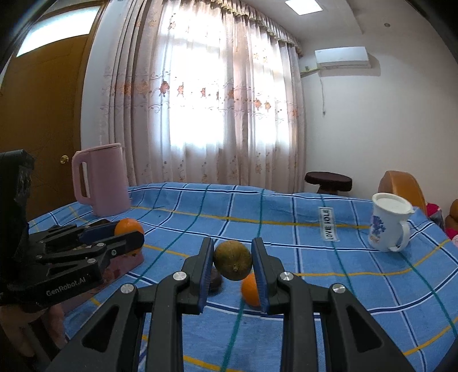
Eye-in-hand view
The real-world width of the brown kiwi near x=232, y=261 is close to 2.5 cm.
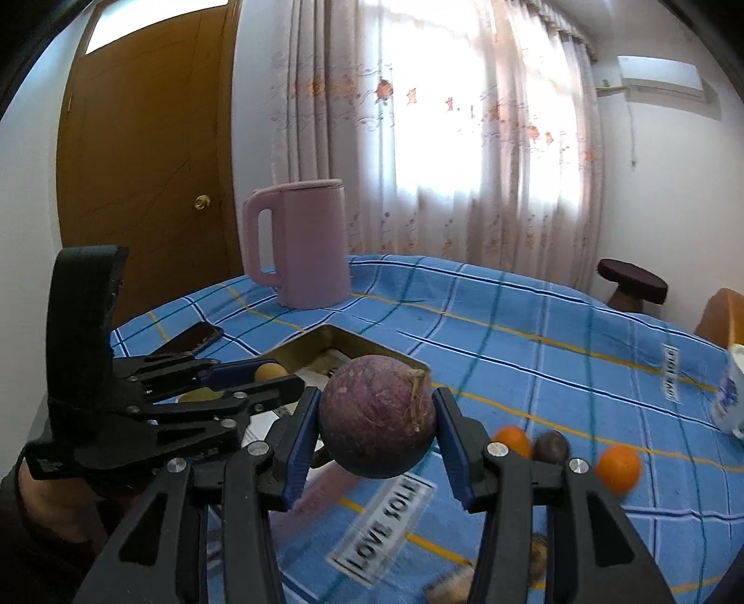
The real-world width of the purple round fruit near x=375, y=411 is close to 4.2 cm.
